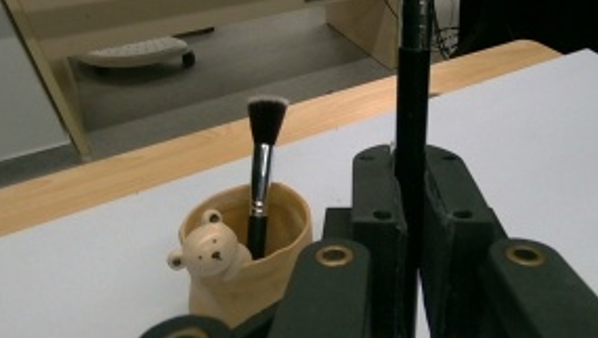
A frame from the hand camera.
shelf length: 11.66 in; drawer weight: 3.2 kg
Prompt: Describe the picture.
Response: A black robot gripper holds a thin dark rod over a white-topped table, next to a tan pot with a bear figure on it and a brush inside.

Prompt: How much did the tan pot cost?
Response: Can't tell from the photo.

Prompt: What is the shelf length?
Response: 11.66 in

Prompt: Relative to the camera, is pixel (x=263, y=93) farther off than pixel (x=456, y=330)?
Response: yes

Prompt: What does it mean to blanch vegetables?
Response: Boil briefly, then cool in ice water.

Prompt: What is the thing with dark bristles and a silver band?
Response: It is a makeup brush.

